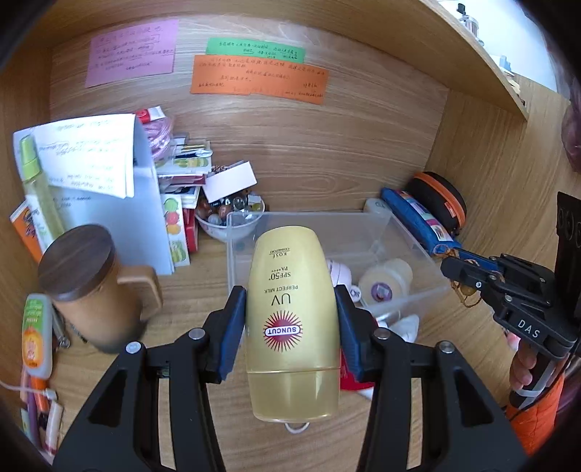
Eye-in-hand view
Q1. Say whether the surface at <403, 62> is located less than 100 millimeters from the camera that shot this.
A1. Nope.

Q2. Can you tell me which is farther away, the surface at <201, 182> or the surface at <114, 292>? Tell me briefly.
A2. That would be the surface at <201, 182>.

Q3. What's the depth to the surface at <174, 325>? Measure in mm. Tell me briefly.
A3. It's 214 millimeters away.

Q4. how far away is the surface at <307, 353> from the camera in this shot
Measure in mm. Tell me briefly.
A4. 85 millimeters.

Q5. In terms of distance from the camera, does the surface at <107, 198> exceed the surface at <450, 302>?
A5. Nope.

